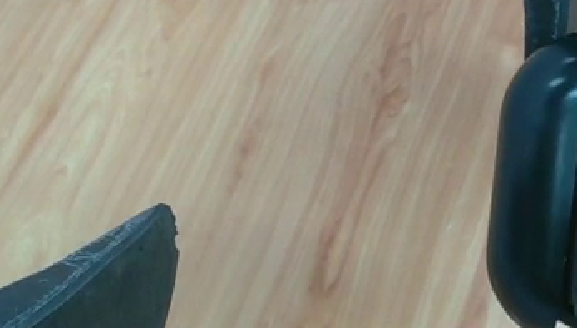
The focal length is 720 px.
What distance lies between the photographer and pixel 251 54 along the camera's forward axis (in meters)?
0.52

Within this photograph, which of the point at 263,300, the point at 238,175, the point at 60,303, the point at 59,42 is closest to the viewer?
the point at 60,303

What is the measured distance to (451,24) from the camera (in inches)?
19.93

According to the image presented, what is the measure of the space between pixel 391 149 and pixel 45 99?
0.25 m

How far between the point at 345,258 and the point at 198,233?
0.10 metres

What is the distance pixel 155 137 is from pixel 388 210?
0.17m

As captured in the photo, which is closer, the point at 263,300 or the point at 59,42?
the point at 263,300

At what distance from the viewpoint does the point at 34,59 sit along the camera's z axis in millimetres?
546

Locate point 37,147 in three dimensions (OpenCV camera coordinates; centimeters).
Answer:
(-17.0, -1.2, 51.7)

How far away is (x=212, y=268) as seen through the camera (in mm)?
465

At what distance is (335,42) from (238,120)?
8.9 centimetres

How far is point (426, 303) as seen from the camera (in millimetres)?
434

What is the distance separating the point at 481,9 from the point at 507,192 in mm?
393

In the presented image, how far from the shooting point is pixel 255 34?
0.53 metres

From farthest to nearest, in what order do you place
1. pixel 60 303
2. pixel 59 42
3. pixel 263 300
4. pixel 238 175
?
pixel 59 42 → pixel 238 175 → pixel 263 300 → pixel 60 303

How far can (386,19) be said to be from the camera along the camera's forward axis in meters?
0.52

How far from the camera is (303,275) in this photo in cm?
45.3

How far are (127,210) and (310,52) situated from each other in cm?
16.5

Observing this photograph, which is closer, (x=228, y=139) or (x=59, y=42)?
(x=228, y=139)

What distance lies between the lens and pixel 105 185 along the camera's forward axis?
49.8cm

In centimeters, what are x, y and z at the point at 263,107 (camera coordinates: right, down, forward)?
(-1.6, -3.9, 50.3)

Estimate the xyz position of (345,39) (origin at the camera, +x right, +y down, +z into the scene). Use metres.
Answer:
(0.042, -0.090, 0.514)
